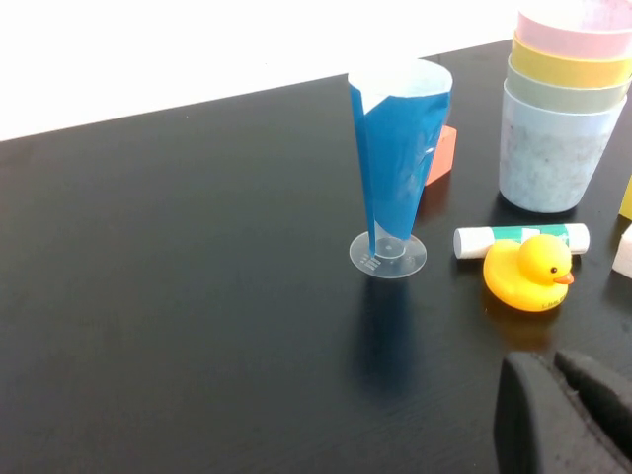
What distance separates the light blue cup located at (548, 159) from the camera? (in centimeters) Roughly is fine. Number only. 41
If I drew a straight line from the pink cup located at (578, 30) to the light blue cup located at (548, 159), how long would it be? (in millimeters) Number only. 84
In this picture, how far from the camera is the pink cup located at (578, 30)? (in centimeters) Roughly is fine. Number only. 39
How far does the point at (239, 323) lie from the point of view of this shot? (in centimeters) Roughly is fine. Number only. 36
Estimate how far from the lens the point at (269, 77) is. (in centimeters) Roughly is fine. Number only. 66
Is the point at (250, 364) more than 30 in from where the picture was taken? no
